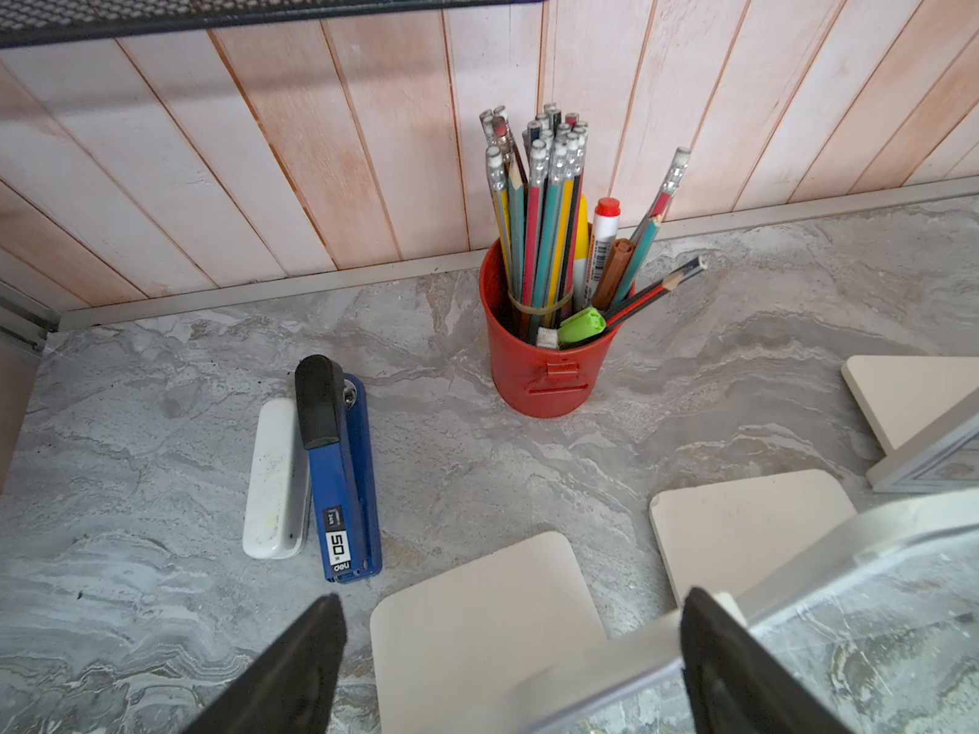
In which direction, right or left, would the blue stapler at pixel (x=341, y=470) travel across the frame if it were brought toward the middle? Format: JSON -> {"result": "right"}
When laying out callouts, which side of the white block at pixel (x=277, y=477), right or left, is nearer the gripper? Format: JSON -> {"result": "right"}
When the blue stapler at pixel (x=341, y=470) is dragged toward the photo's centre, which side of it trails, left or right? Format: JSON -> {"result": "left"}
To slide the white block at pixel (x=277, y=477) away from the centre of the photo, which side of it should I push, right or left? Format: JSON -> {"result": "right"}
